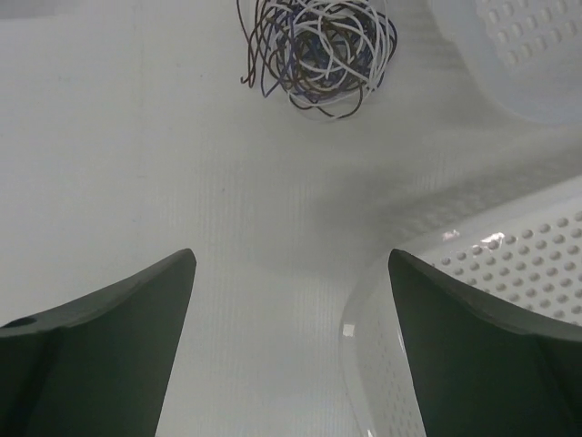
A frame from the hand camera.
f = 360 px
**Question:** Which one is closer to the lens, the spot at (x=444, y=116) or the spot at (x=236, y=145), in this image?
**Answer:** The spot at (x=444, y=116)

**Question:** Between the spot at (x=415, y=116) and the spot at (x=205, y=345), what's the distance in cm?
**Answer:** 27.4 cm

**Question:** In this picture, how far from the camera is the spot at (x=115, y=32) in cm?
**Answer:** 32.6 cm

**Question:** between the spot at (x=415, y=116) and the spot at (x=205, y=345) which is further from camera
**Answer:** The spot at (x=205, y=345)

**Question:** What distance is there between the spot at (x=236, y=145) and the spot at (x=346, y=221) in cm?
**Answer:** 11.5 cm

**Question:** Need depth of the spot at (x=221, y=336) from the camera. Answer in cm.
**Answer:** 33.1 cm

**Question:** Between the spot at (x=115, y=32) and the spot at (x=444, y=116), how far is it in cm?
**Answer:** 30.1 cm

